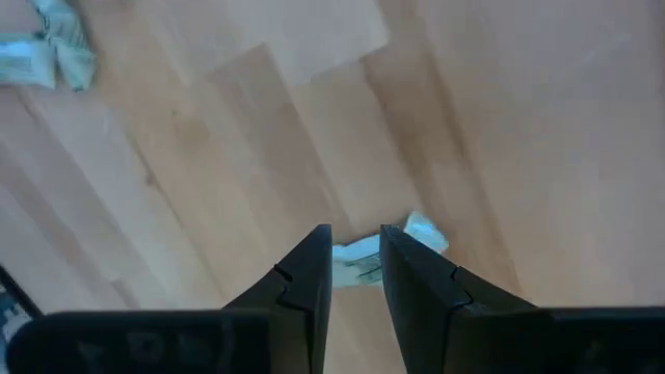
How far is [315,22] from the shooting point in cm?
11.8

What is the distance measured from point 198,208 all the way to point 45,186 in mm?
105

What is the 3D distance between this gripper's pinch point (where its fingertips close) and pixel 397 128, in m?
0.045

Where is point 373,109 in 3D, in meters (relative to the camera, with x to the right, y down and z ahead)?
(0.016, -0.028, 0.124)

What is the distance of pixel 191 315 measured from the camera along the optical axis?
0.035m

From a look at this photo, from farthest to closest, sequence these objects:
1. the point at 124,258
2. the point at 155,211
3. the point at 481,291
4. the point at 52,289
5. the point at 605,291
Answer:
1. the point at 52,289
2. the point at 124,258
3. the point at 155,211
4. the point at 605,291
5. the point at 481,291

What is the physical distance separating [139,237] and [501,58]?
19.3cm

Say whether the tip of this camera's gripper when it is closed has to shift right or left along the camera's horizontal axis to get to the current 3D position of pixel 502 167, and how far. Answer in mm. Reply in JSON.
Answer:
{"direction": "right", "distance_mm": 50}

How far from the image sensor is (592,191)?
0.114 metres

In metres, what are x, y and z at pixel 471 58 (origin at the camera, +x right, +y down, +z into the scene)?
(0.045, -0.041, 0.109)

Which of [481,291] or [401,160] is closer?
[481,291]

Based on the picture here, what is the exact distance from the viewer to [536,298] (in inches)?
5.33

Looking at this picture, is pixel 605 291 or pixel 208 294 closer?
pixel 605 291

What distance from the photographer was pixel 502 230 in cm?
12.8

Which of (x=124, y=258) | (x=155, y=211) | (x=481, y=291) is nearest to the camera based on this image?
(x=481, y=291)

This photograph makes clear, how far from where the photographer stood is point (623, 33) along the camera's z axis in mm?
96

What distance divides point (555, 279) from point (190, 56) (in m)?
0.169

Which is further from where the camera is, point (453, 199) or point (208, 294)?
point (208, 294)

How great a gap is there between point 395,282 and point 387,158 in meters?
0.056

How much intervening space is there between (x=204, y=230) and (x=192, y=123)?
0.182 ft

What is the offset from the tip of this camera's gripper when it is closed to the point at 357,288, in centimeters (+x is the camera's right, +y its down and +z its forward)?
(0.2, 2.9, 4.9)

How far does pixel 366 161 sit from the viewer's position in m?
0.133

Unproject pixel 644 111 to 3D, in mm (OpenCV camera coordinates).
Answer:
(95, -23, 101)

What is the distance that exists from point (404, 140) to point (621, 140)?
0.068 meters

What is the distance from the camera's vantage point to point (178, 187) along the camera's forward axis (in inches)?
6.52

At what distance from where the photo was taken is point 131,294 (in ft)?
0.694

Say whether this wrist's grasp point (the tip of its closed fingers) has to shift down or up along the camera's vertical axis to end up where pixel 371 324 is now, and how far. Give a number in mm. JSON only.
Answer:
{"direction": "down", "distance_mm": 49}
